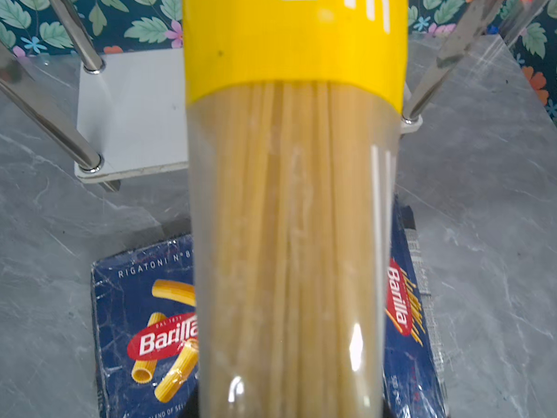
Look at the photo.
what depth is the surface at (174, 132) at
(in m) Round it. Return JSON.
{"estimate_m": 0.44}
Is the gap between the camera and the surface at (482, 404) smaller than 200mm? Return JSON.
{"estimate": false}
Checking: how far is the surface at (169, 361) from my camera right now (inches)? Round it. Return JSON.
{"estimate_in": 14}
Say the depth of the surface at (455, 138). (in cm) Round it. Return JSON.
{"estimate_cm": 55}
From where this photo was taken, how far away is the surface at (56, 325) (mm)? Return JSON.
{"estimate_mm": 410}
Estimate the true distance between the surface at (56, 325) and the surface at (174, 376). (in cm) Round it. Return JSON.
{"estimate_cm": 18}
